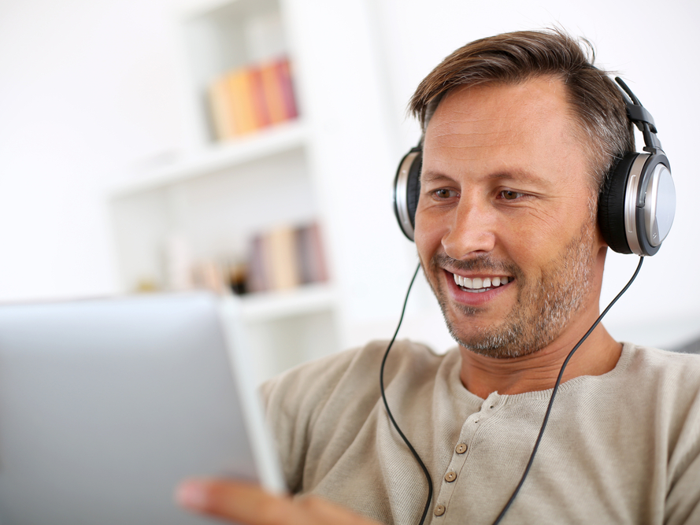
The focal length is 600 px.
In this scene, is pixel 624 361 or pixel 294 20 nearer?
pixel 624 361

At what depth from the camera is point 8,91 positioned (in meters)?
3.10

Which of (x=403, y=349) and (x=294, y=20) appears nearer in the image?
(x=403, y=349)

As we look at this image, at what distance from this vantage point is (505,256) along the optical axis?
35.5 inches

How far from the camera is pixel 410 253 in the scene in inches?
79.7

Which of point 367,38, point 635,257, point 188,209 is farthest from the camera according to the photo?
point 188,209

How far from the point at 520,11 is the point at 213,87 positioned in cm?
136

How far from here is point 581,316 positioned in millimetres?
927

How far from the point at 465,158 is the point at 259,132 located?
147 centimetres

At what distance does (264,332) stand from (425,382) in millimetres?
1424

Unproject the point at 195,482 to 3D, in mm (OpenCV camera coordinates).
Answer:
(-133, 190, 517)

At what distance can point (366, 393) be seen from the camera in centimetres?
104

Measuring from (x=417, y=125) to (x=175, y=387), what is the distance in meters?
0.83

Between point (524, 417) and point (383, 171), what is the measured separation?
128 cm

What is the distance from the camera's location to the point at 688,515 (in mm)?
692

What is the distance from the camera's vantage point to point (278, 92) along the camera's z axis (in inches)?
86.7

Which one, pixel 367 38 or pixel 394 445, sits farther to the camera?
pixel 367 38

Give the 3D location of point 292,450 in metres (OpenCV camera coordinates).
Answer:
(-0.10, 0.33, 1.05)

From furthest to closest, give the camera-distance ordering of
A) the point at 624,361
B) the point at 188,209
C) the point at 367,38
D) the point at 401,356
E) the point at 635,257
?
the point at 188,209 > the point at 367,38 > the point at 635,257 > the point at 401,356 > the point at 624,361

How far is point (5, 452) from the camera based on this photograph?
69 centimetres

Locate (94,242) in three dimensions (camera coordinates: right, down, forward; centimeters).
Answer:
(-133, -11, 309)

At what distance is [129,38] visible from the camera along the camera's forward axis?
286 cm

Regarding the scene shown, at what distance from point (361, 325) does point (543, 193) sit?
1.27m
